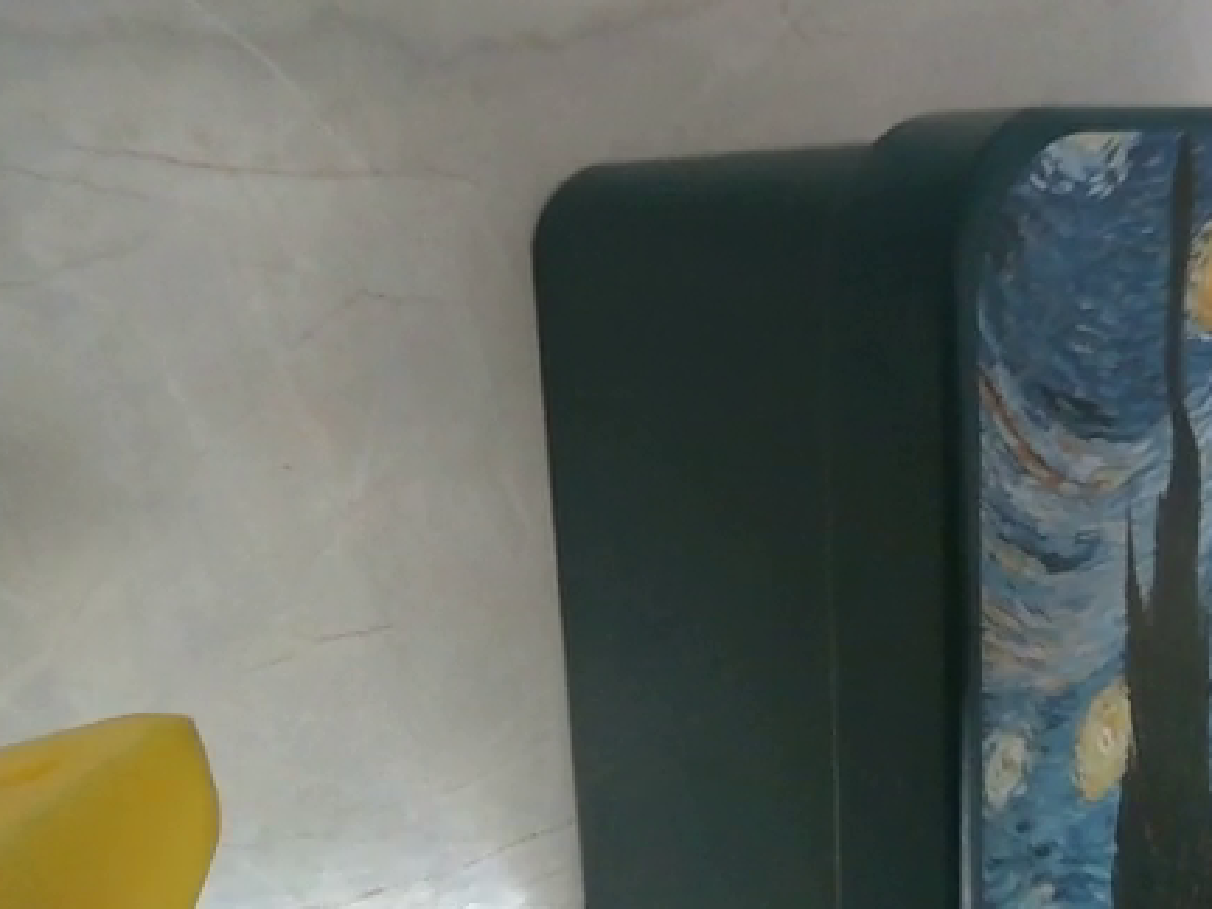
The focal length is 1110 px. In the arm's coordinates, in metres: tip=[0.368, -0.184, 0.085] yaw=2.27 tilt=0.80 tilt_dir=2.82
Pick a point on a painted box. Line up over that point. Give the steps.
Painted box: pixel (1025, 464)
Where the gripper would land: (429, 607)
Gap right in the image ≈ 0.018 m
Gap up in the image ≈ 0.026 m
Image right, in the arm's axes = (cos(yaw), sin(yaw)) = (cos(2.27), sin(2.27)) = (-0.644, 0.765)
Image up, in the arm's axes = (-sin(yaw), cos(yaw)) = (-0.765, -0.644)
Move = gap right × image right + gap up × image up = 0.018 × (-0.644, 0.765) + 0.026 × (-0.765, -0.644) = (-0.031, -0.003) m
Goal = tip + move = (0.368, -0.184) + (-0.031, -0.003) = (0.337, -0.187) m
Length of the move = √((-0.031)² + (-0.003)²) = 0.031 m
Lined up already (within 0.02 m)? 0.031 ≥ 0.02, so no
